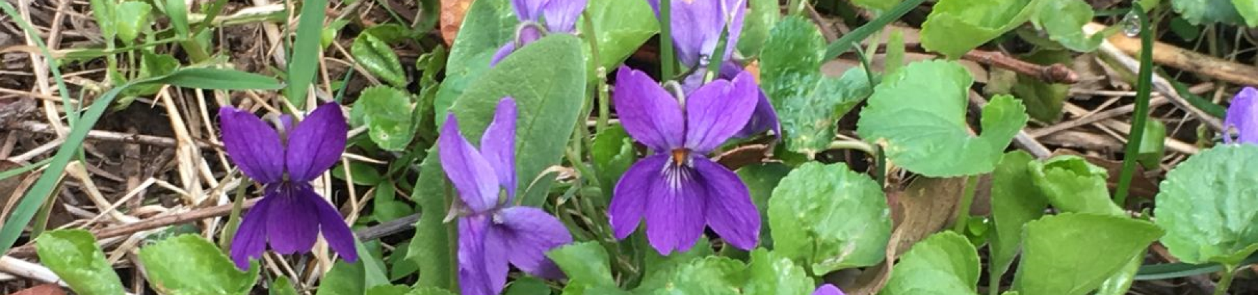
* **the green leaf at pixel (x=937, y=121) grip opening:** 0.8 inches
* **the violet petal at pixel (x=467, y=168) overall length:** 0.5 inches
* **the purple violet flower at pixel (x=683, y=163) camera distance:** 9.3 inches
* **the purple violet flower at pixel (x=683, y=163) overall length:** 0.8 inches
